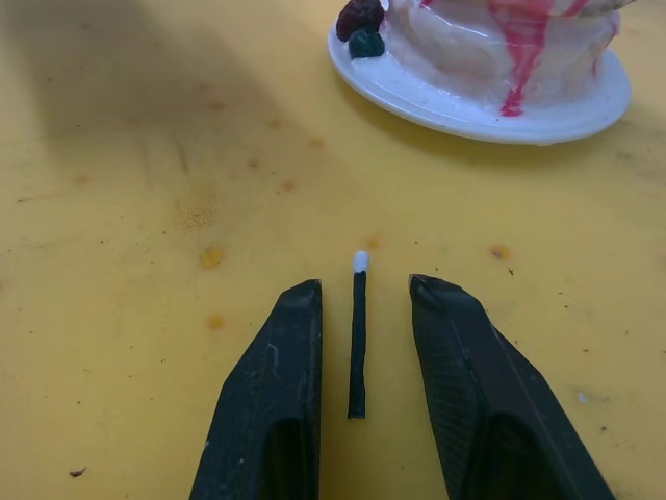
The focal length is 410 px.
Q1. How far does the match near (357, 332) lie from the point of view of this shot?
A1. around 9.6 centimeters

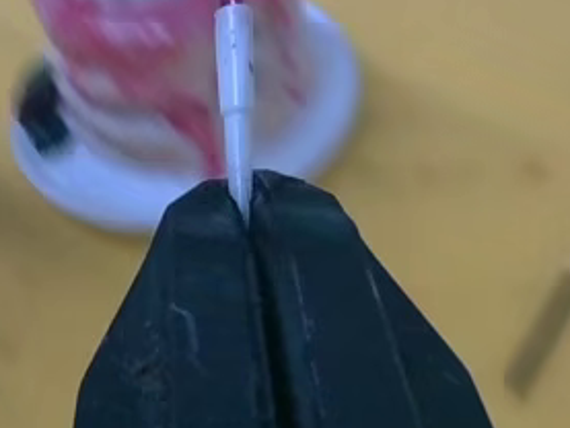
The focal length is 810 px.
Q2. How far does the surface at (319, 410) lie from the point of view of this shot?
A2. around 6.4 centimeters

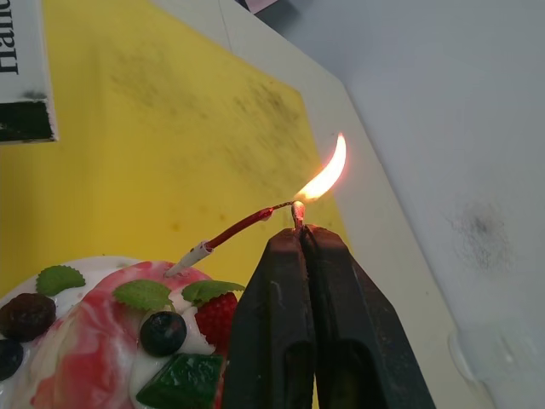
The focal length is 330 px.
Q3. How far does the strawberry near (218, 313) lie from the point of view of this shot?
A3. around 12.2 centimeters

